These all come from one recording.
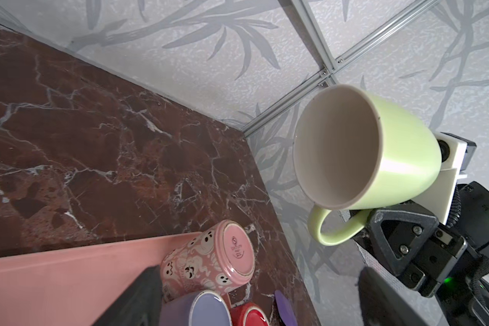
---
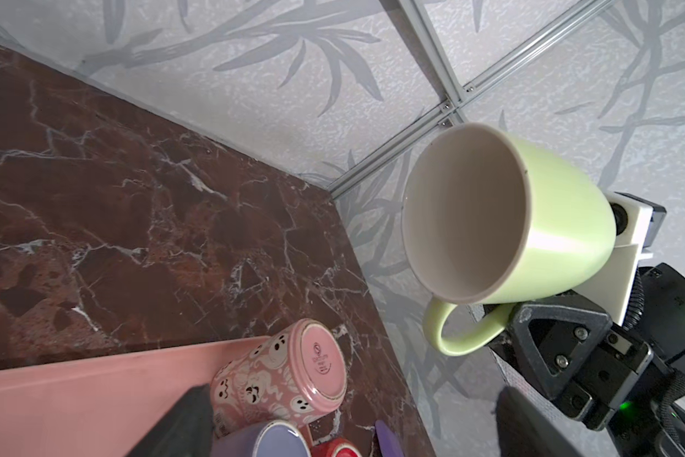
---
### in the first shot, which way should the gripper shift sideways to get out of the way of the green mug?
Left

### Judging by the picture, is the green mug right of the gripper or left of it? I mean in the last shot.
Right

